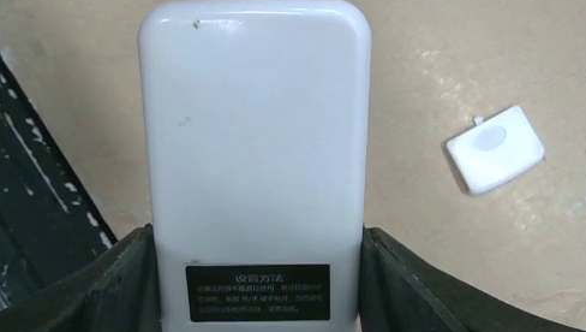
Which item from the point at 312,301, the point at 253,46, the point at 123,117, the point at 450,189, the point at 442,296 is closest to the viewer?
the point at 442,296

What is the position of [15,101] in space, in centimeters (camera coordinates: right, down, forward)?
(-14.6, -3.4, 26.4)

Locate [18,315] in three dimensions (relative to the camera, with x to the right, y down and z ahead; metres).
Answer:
(-0.043, 0.023, 0.080)

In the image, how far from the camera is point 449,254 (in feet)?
0.982

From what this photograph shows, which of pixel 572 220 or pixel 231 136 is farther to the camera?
pixel 572 220

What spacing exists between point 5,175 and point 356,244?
21.2cm

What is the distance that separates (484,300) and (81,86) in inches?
9.50

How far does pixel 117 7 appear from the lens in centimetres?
26.9

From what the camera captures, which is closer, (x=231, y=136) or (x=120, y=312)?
(x=120, y=312)

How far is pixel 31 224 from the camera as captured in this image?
0.880 ft

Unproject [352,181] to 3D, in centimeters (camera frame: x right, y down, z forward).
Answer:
(1.4, 0.3, 12.8)

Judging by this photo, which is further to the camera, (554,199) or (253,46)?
(554,199)

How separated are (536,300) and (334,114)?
0.242 m

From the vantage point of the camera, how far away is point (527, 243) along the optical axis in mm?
304

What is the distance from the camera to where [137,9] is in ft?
0.888

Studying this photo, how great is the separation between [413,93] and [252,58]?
19.2 centimetres

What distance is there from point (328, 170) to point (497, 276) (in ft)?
0.707

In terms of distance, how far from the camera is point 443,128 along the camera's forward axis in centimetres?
29.5

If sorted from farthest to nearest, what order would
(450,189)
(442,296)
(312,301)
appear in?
(450,189), (312,301), (442,296)

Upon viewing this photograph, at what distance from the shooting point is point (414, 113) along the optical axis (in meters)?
0.292

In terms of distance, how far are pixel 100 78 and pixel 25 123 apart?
4.5 centimetres

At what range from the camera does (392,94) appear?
0.290m

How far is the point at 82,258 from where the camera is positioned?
273 mm
